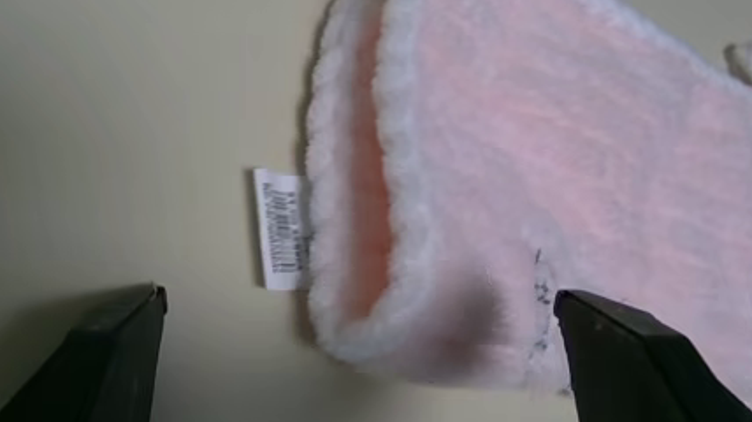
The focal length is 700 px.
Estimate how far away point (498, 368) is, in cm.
16.0
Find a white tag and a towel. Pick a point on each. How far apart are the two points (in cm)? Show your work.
White tag: pixel (282, 192), depth ≈ 15.3 cm
Towel: pixel (519, 143), depth ≈ 18.2 cm
Difference across the image ≈ 6.4 cm
Depth difference = 18.2 - 15.3 = 2.9 cm
Straight-line distance = sqrt(difference across the image^2 + depth difference^2) = sqrt(6.4^2 + 2.9^2) = 7.0 cm
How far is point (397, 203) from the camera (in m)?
0.146
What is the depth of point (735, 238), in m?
0.240
